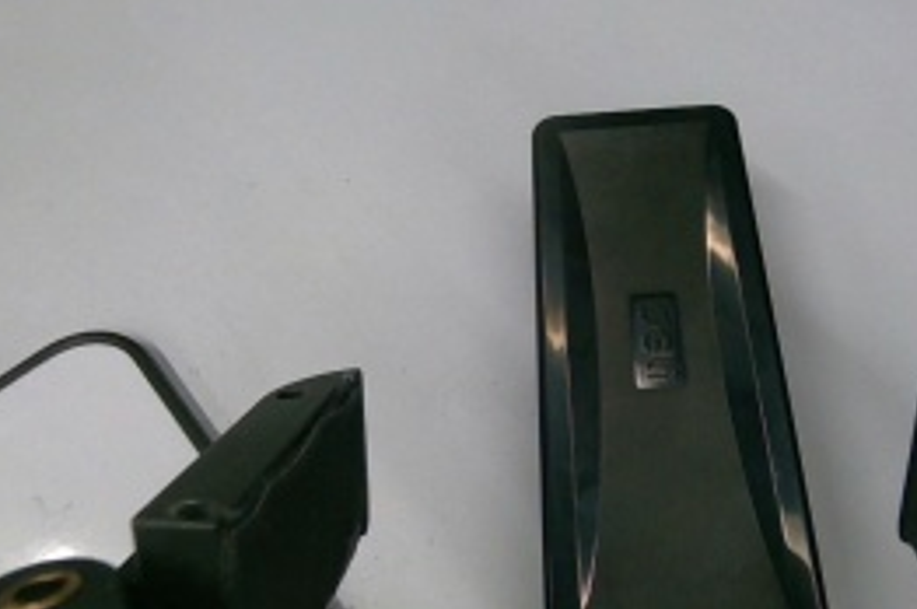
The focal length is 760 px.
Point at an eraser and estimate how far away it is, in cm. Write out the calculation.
Location: (673, 397)
Endpoints: (542, 394), (787, 381)
Span in pixels = √((787 − 542)² + (394 − 381)²) = 245 px
True span ≈ 4.8 cm
Distance from the camera = focal length × true span ÷ span in pixels = 760 × 4.8 ÷ 245 = 14.9 cm
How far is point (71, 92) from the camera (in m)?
0.236
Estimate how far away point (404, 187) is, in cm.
20.9
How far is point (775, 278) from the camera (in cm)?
18.9
